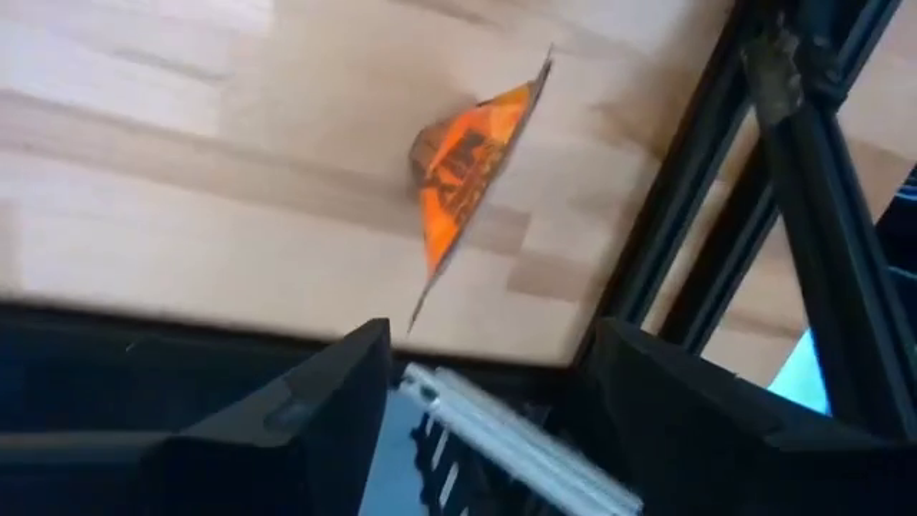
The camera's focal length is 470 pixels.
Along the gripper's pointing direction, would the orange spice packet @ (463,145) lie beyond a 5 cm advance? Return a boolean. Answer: True
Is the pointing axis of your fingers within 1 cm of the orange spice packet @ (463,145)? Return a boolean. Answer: False
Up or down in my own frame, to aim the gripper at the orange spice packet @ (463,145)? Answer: Up
